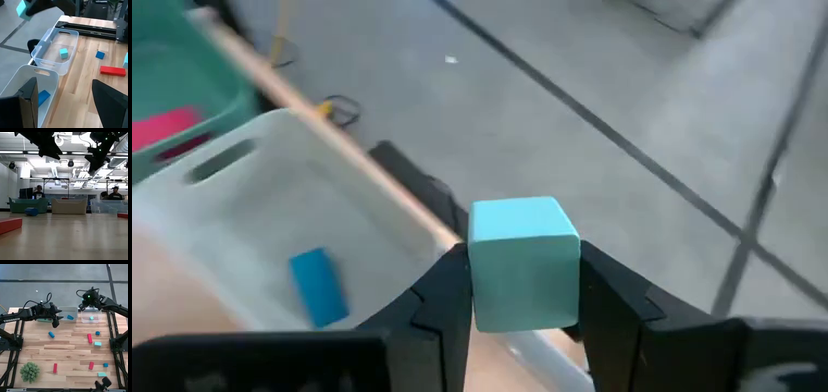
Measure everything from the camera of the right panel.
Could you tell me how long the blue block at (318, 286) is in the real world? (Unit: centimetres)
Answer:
Approximately 6.6 centimetres
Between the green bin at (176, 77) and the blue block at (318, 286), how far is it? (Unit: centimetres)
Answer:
Approximately 28.6 centimetres
